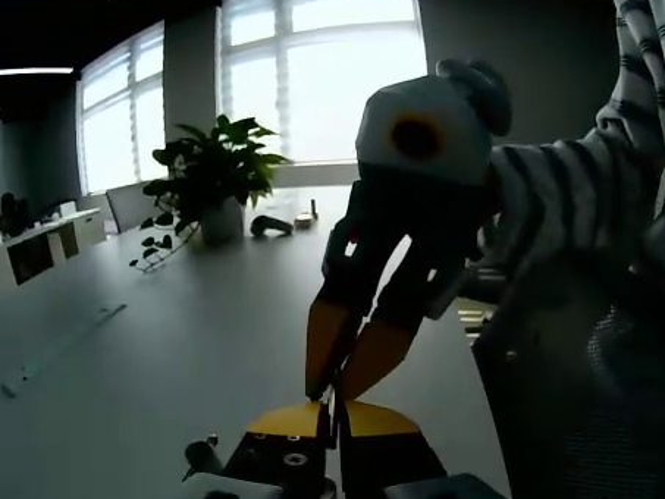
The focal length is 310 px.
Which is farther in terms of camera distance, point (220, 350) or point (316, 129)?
point (316, 129)

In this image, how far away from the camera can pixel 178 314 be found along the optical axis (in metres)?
0.447

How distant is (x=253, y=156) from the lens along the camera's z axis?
791mm

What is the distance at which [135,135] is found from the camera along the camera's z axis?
2.731 meters

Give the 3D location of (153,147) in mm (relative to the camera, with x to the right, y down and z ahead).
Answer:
(-1844, -1084, 2737)

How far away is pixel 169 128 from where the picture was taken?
2.521m

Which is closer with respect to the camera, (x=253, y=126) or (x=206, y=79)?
(x=253, y=126)

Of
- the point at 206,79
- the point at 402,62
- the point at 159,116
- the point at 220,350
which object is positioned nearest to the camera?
the point at 220,350

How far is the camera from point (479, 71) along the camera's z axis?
0.453ft

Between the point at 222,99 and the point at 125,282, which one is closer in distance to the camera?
the point at 125,282

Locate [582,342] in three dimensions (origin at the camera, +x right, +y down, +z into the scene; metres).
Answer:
(0.252, 0.089, 0.229)

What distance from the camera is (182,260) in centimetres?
70.7

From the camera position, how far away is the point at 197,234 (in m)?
0.951

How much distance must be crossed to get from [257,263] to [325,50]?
2.253 metres

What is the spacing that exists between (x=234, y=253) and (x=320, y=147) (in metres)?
1.900

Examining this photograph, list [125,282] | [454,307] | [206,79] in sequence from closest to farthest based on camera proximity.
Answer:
[454,307] → [125,282] → [206,79]

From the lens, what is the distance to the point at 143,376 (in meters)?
0.300

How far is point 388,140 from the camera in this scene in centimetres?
15.2

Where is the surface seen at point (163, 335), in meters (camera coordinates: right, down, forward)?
(-0.241, 0.120, 0.388)

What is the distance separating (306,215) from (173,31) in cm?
278.3

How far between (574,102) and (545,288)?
2689 mm

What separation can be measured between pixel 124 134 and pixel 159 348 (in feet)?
11.455

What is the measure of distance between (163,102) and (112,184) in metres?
1.265
